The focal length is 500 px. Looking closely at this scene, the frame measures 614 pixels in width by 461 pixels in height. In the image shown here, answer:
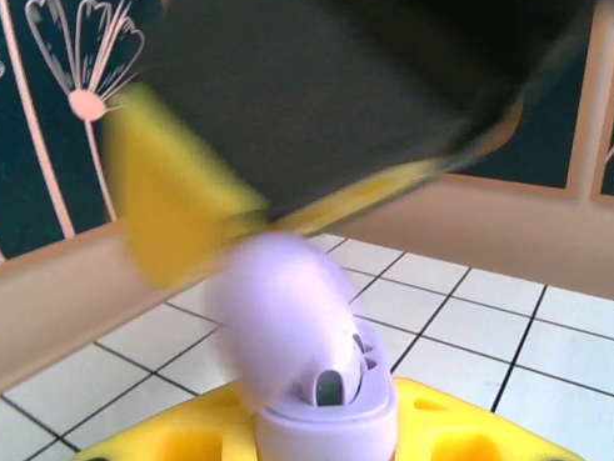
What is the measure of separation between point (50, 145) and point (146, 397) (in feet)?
0.881

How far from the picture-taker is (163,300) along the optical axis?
2.071 ft

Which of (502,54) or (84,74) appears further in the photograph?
(84,74)

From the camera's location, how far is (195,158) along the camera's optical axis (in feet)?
0.262

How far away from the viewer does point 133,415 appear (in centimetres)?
44.4

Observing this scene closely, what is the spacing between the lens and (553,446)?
0.217 ft

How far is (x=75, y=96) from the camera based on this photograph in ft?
1.688

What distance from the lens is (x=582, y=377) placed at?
0.469 m

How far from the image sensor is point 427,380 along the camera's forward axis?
475 mm

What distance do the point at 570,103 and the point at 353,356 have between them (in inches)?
26.52

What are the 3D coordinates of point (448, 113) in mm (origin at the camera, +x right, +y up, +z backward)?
(22, 18, -75)

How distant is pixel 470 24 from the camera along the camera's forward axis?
0.081 m

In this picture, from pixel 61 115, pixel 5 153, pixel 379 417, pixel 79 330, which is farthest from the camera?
pixel 79 330

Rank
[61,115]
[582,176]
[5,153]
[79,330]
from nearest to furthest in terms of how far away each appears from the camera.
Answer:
[5,153] → [61,115] → [79,330] → [582,176]

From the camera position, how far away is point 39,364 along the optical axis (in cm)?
53.0

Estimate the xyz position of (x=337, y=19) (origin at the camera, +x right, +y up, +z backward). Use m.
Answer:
(0.005, 0.034, -0.079)

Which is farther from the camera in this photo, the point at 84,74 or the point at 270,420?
the point at 84,74

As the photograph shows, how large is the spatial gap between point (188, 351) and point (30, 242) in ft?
0.637

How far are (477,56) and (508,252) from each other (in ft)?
2.323

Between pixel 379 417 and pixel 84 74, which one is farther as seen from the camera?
pixel 84 74

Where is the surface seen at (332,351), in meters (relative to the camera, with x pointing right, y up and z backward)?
(0.004, -0.017, -0.069)

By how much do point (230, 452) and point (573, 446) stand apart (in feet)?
1.387

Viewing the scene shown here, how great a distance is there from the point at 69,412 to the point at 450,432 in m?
0.465
